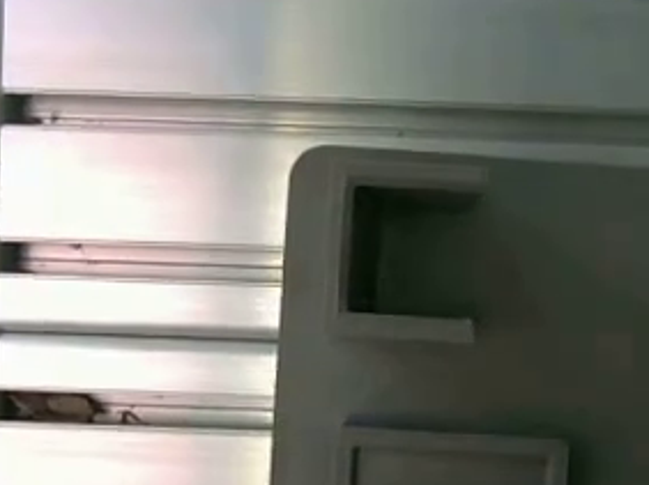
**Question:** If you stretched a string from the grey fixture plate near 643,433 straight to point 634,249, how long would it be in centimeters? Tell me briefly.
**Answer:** Roughly 4.8 centimeters.

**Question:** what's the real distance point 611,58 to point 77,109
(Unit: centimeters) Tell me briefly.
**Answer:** Roughly 14.3 centimeters in a straight line.

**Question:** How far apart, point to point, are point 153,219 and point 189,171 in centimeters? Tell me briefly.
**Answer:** Roughly 1.6 centimeters.

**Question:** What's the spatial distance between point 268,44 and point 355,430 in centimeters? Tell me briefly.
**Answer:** approx 10.4 centimeters

